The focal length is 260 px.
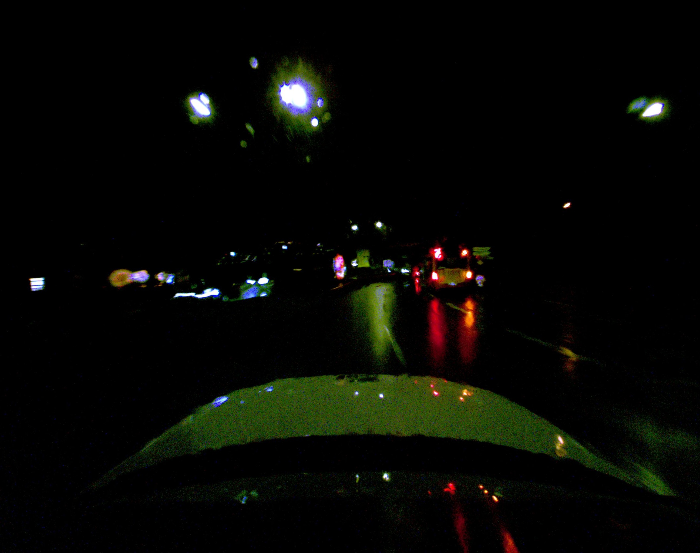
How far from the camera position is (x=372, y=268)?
151ft

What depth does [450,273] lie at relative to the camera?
1803 cm

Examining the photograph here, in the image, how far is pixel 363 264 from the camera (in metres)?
46.3

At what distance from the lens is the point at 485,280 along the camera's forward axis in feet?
70.3

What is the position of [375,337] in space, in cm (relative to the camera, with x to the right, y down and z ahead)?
(50, 147, 626)

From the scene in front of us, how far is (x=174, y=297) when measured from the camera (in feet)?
63.8

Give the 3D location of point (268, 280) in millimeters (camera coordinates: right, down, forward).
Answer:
(-9519, 610, 28667)

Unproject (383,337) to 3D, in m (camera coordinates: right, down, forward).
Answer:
(0.69, 1.46, 6.21)

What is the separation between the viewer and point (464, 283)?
17869mm

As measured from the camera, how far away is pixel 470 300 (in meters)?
17.7

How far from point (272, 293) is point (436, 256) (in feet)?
40.3

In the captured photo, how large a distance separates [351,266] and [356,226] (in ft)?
22.8

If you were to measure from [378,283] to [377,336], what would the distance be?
3980 cm

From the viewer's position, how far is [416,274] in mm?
55907

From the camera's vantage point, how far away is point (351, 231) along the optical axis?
4581cm
